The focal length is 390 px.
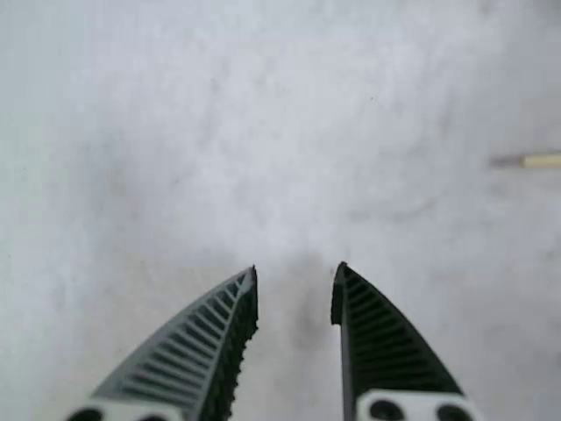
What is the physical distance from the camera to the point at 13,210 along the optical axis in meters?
0.178

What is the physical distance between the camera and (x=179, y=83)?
0.162m

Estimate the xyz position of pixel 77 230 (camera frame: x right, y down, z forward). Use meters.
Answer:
(-0.085, 0.008, 0.167)

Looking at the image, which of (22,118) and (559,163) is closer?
(559,163)

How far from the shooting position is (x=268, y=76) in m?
0.151

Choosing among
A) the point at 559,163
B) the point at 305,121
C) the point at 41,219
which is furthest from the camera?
the point at 41,219

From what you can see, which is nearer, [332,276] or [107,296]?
[332,276]

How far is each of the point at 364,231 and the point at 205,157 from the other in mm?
67

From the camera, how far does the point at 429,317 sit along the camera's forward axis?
126 millimetres

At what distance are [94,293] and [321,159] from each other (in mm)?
106

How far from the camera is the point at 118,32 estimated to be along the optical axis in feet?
0.570

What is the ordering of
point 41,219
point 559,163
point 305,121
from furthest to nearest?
1. point 41,219
2. point 305,121
3. point 559,163

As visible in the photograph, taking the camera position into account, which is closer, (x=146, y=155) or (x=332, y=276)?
(x=332, y=276)

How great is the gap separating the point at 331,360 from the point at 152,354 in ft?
0.212

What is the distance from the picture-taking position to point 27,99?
184 millimetres

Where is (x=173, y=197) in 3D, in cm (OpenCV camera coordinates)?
(-4.2, -0.5, 15.6)

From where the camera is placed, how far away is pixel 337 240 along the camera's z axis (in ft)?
0.448

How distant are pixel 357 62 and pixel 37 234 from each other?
0.150 meters

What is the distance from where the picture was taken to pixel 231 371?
0.096 meters

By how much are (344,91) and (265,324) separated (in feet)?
0.287

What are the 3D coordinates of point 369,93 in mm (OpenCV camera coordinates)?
(31, -41, 140)

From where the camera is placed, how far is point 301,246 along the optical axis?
0.140m
